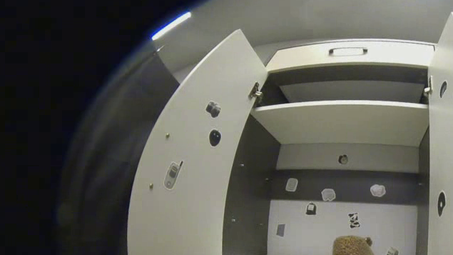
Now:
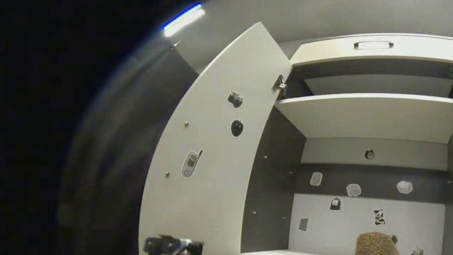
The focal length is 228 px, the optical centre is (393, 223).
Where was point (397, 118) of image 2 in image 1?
[369, 123]
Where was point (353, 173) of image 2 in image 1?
[327, 178]
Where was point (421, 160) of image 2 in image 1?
[394, 163]
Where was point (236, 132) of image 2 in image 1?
[214, 142]
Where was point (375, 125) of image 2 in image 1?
[348, 131]
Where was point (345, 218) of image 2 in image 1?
[321, 223]
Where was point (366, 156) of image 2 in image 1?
[339, 161]
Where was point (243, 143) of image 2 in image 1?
[221, 153]
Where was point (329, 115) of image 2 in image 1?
[303, 122]
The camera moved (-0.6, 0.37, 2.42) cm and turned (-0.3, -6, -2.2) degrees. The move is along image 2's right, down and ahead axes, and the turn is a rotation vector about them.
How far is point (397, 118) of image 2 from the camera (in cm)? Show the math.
Same point in image 1: (369, 123)
Lens distortion: too large to triangulate
Depth by eye ≈ 57.5 cm
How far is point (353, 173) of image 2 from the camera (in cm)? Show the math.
Same point in image 1: (327, 178)
Lens distortion: too large to triangulate
Depth by eye ≈ 72.9 cm
